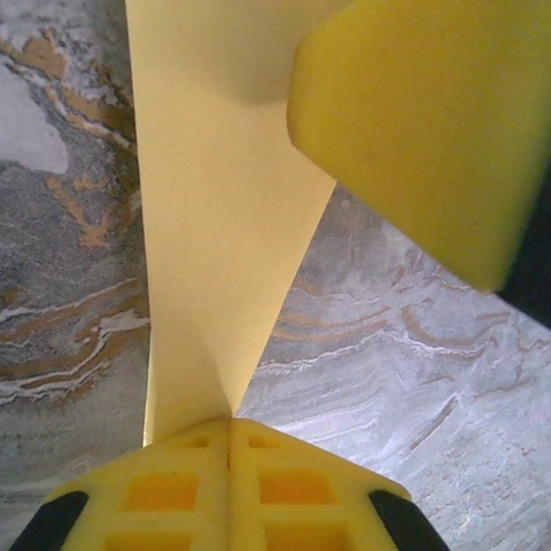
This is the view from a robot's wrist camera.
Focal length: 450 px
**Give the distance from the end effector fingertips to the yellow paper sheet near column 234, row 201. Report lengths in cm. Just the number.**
5.0

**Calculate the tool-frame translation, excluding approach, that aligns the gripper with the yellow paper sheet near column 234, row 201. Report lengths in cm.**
right 0.1, then up 4.9

